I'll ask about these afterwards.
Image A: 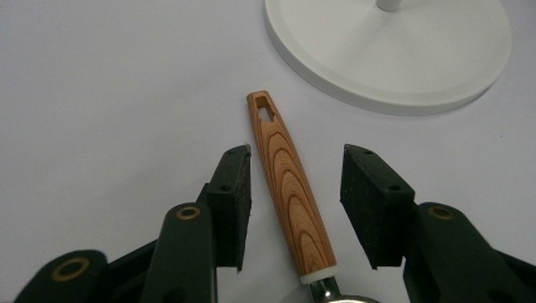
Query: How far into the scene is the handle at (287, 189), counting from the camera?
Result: 15.0 centimeters
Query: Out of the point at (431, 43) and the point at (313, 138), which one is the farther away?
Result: The point at (431, 43)
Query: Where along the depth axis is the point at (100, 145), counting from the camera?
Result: 17.4 centimeters
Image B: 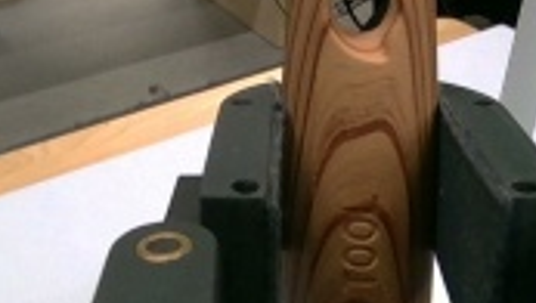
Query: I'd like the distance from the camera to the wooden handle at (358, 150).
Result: 9.4 centimeters
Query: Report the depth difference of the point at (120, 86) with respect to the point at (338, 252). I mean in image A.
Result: 3.9 centimeters
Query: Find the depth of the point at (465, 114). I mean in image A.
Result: 20.2 centimeters
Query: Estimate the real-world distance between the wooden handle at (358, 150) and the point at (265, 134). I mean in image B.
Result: 1.3 centimeters
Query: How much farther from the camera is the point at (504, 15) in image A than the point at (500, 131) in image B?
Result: 14.7 centimeters
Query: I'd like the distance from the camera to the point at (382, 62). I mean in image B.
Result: 9.1 centimeters
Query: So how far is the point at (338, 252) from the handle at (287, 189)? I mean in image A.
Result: 4.7 centimeters
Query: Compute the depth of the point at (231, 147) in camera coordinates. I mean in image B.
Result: 8.8 centimeters
